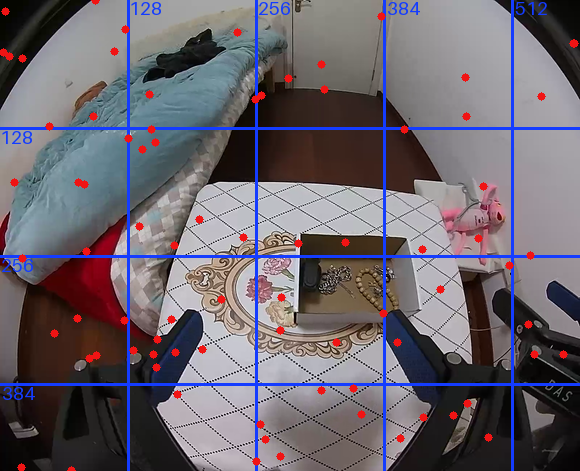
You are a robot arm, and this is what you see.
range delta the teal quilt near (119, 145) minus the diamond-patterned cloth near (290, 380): 0.042 m
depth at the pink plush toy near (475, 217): 0.636 m
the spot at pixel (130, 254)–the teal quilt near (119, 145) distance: 0.229 m
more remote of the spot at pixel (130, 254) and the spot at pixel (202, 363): the spot at pixel (130, 254)
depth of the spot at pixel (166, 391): 0.063 m
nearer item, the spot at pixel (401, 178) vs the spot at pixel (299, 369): the spot at pixel (299, 369)
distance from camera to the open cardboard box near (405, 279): 0.311 m
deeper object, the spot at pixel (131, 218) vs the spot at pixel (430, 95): the spot at pixel (430, 95)
